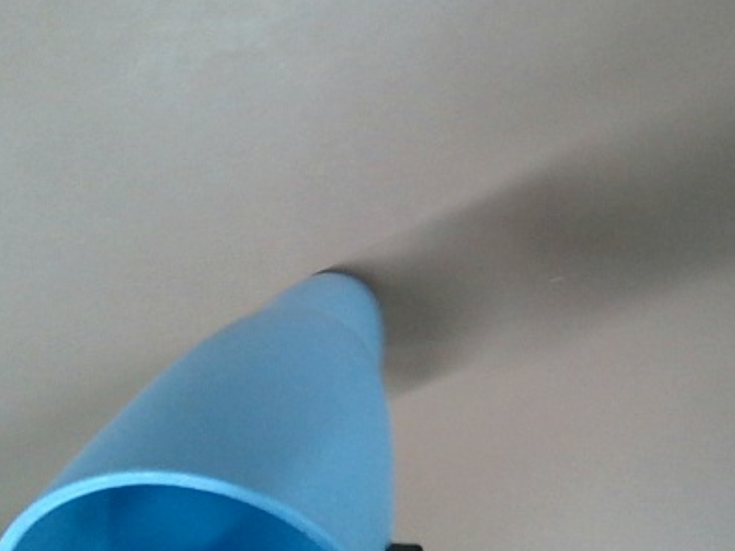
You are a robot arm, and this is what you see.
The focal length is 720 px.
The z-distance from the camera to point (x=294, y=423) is 5.7 inches.
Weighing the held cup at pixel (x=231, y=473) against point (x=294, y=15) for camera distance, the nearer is the held cup at pixel (x=231, y=473).
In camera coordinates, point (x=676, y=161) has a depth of 14.1 inches.
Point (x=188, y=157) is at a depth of 16.0 inches.
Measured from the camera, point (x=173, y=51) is 15.2 inches away.
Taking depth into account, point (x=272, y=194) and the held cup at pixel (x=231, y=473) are 11.6 inches apart.
